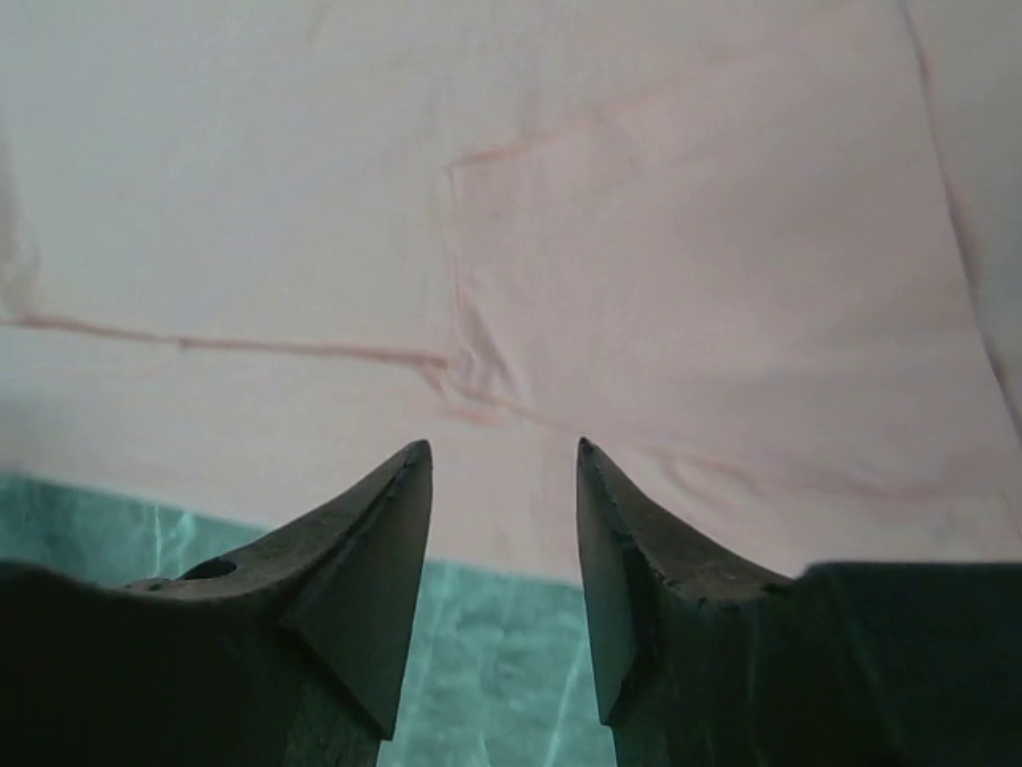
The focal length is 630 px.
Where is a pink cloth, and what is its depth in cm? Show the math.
Location: (711, 272)
Edges: (479, 397), (961, 270)
Apparent size = √((961 − 479)² + (397 − 270)²) = 498 px
True size ≈ 19.5 cm
Distance = focal length × true size ÷ apparent size = 630 × 19.5 ÷ 498 = 24.7 cm
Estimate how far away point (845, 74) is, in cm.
21.7
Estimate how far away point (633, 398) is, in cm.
26.7
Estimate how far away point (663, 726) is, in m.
0.065
